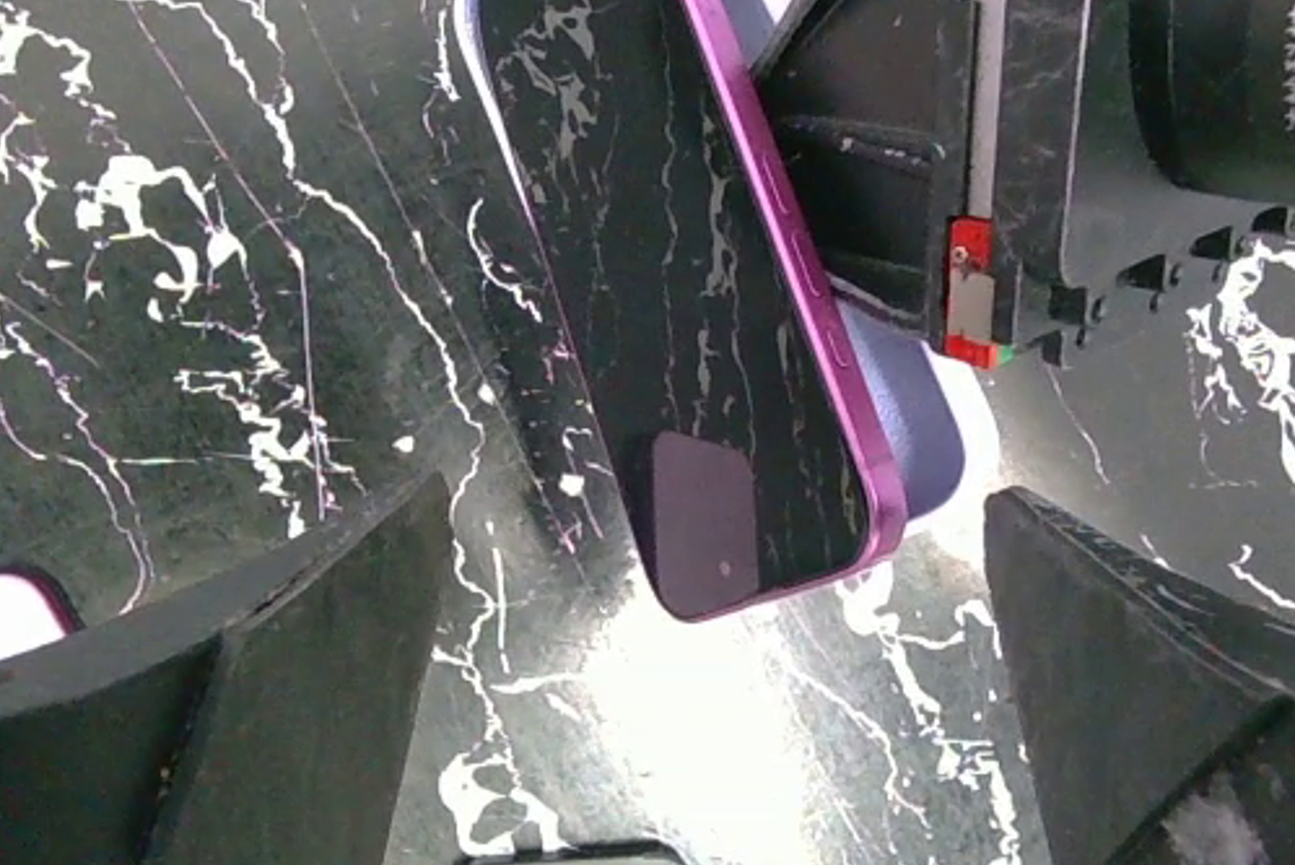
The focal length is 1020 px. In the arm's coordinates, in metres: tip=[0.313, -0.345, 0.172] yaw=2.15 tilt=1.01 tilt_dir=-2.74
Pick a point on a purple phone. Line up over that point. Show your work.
Purple phone: at (759, 474)
Going straight down, the gripper lands at: (657, 509)
Error right in the image ~ 0.012 m
Error up in the image ~ 0.007 m
Image right, in the arm's axes = (cos(yaw), sin(yaw)) = (cos(2.15), sin(2.15)) = (-0.547, 0.837)
Image up, in the arm's axes = (-sin(yaw), cos(yaw)) = (-0.837, -0.547)
Move = error right * image right + error up * image up = 0.012 * (-0.547, 0.837) + 0.007 * (-0.837, -0.547) = (-0.012, 0.006) m
Goal = tip + move = (0.313, -0.345) + (-0.012, 0.006) = (0.301, -0.339) m
Length of the move = sqrt((-0.012)**2 + 0.006**2) = 0.013 m
Already lined up (within 0.02 m)? 0.013 < 0.02, so yes
